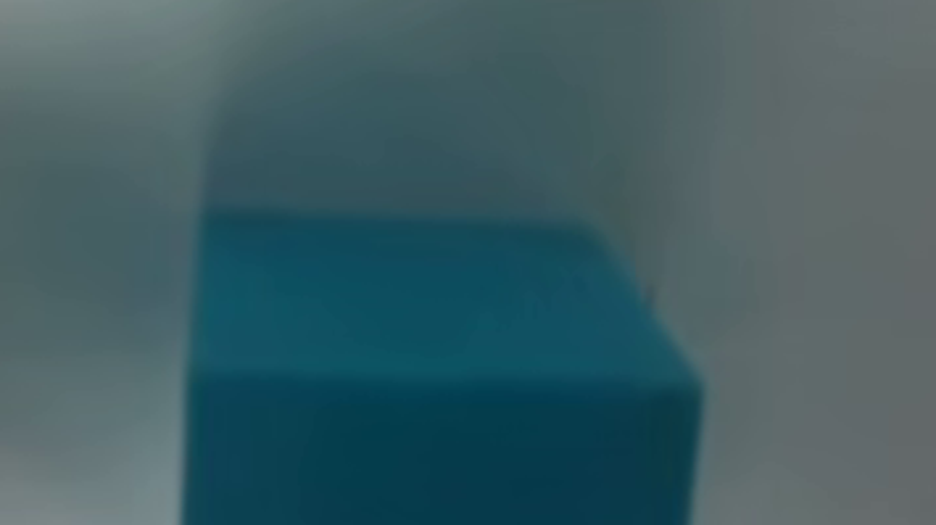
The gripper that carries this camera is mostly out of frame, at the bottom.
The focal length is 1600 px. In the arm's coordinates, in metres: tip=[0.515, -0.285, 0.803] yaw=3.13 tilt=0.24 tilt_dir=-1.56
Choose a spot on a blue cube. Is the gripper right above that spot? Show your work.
Blue cube: pixel (446, 412)
Spot straight below the gripper: (334, 487)
Offset right in the image ≈ 0.009 m
Offset up in the image ≈ 0.006 m
Image right, in the arm's axes = (cos(yaw), sin(yaw)) = (cos(3.13), sin(3.13)) = (-1.000, 0.012)
Image up, in the arm's axes = (-sin(yaw), cos(yaw)) = (-0.012, -1.000)
Move = offset right × image right + offset up × image up = 0.009 × (-1.000, 0.012) + 0.006 × (-0.012, -1.000) = (-0.009, -0.006) m
Goal = tip + move = (0.515, -0.285) + (-0.009, -0.006) = (0.506, -0.291) m
Distance to move = √((-0.009)² + (-0.006)²) = 0.011 m
Lined up (within 0.02 m)? 0.011 < 0.02, so yes
